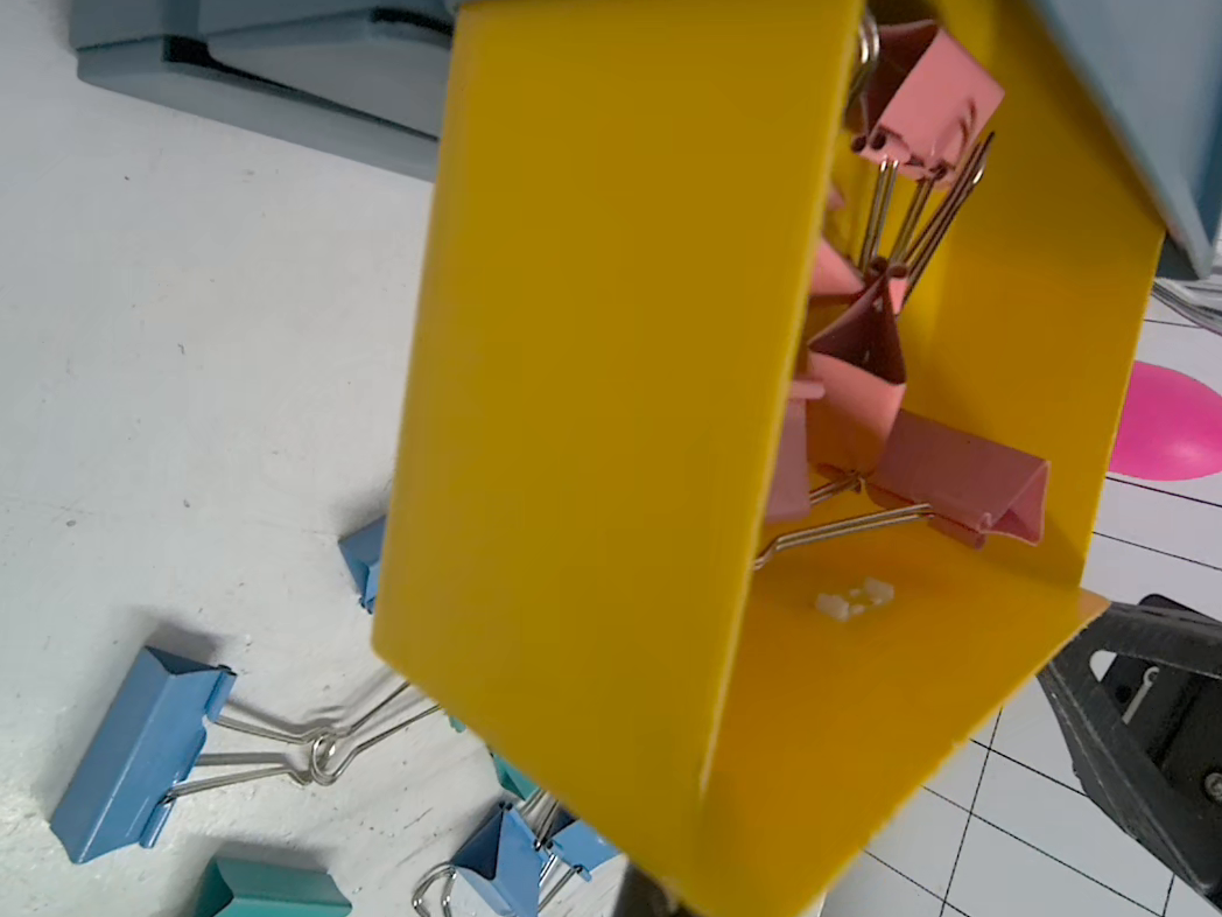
**Suppose the picture is reflected across a vertical line. Would the pink clip at (941,468) then sit to the left or right of the blue clip at (171,695)?**
left

**In standard image pixel coordinates, would the check x(the pink clip at (941,468)) < x(the blue clip at (171,695)) pass?**
no

